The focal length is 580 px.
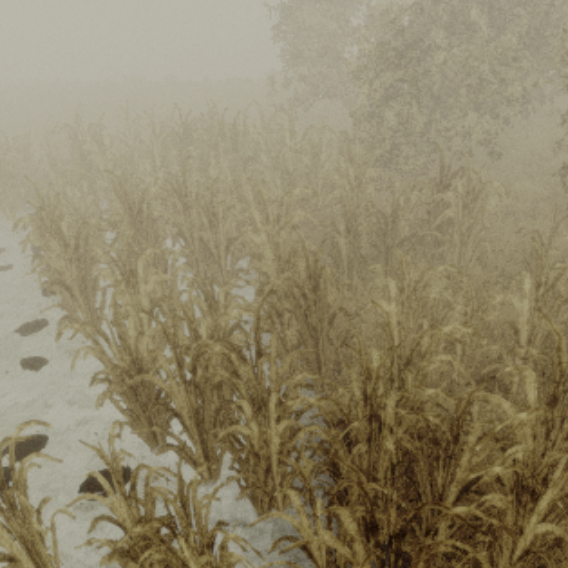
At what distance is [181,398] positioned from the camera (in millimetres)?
4995

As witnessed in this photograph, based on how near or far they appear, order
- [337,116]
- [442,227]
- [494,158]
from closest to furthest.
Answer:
[442,227] < [494,158] < [337,116]

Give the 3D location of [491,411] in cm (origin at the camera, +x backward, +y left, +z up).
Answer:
(-598, -203, -132)

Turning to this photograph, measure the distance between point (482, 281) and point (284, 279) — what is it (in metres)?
3.12

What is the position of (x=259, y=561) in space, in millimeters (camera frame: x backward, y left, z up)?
(-4606, 199, -2368)

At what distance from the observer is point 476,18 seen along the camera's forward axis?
36.4ft

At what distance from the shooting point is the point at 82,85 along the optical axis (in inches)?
1146

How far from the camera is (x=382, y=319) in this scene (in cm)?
716

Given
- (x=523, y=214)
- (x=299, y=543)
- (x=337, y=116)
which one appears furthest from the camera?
(x=337, y=116)

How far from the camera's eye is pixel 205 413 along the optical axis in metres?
5.03

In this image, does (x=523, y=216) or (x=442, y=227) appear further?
(x=523, y=216)

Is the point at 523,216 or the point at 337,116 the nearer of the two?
the point at 523,216

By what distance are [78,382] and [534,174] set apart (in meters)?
9.32

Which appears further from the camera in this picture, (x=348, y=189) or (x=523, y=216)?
(x=523, y=216)

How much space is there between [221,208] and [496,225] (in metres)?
4.17

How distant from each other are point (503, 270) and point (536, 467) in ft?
16.7

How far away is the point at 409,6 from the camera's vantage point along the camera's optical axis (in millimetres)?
11087

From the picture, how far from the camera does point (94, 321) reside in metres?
8.04

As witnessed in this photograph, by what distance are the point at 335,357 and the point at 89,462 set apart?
299cm

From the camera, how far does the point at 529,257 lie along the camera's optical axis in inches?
342

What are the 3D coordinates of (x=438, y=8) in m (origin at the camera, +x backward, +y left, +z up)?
(-11.47, -2.49, 4.50)

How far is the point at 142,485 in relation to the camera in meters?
5.58
